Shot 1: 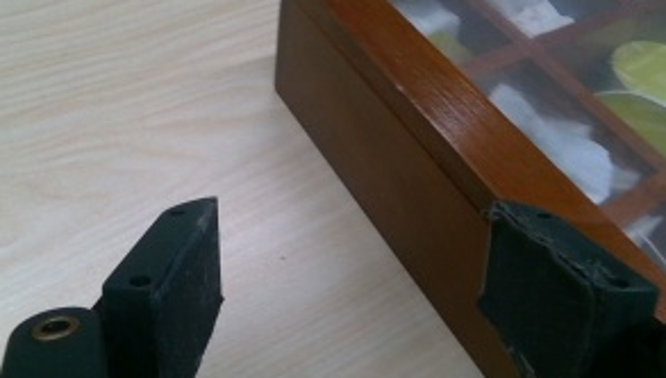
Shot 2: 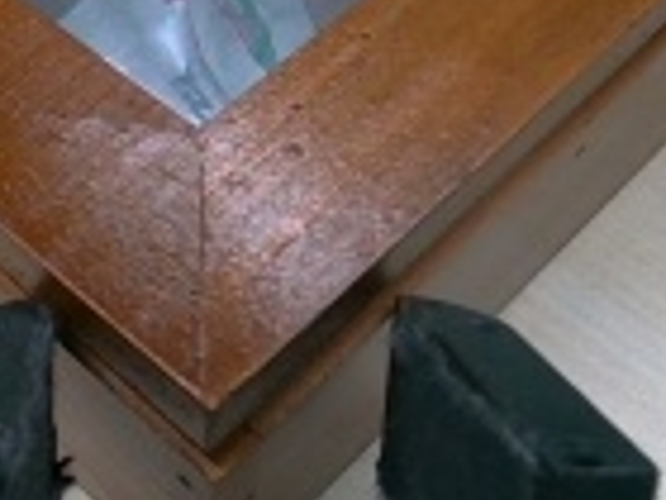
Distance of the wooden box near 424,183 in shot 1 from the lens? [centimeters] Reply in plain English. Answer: From the lens, the wooden box near 424,183 in shot 1 is about 15.4 centimetres away.
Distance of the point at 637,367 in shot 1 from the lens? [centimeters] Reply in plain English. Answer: Measured from the camera, the point at 637,367 in shot 1 is 7.1 centimetres away.
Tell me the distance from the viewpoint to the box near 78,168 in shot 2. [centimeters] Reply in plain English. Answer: The box near 78,168 in shot 2 lies at roughly 8.4 centimetres from the camera.
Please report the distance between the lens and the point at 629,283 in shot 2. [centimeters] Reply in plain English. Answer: The depth of the point at 629,283 in shot 2 is 17.5 centimetres.
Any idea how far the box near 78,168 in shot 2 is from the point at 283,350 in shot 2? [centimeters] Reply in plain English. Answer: As the crow flies, the box near 78,168 in shot 2 to the point at 283,350 in shot 2 is 2.3 centimetres.
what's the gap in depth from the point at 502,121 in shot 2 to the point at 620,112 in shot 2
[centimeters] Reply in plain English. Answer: Along the optical axis, the point at 620,112 in shot 2 lies beyond the point at 502,121 in shot 2 by 2.7 centimetres.
